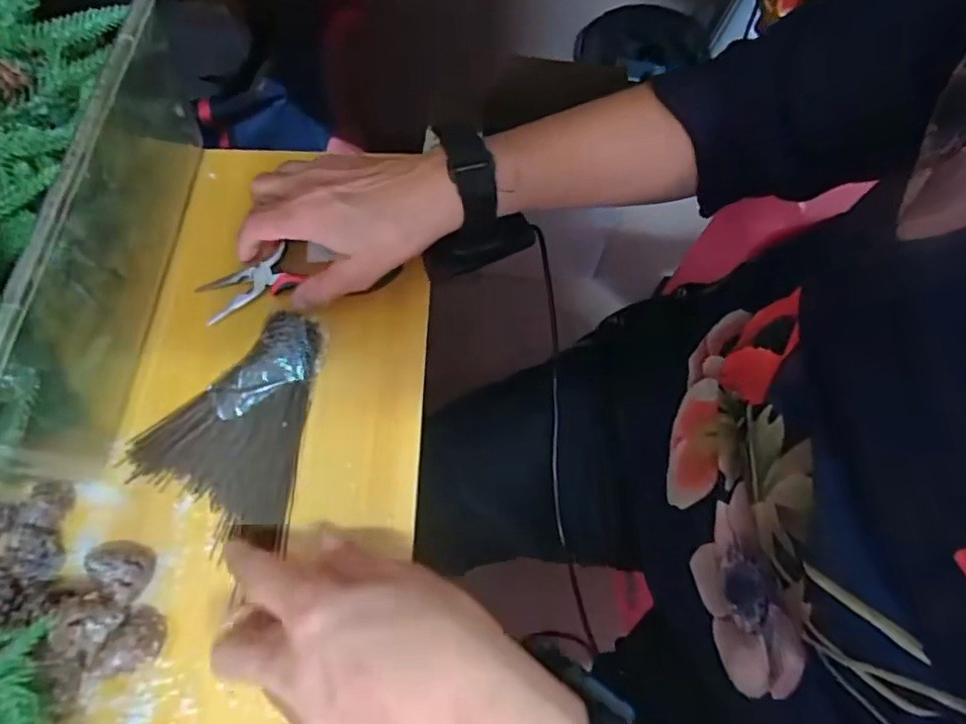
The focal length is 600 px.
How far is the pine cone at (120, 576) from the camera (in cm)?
31.9
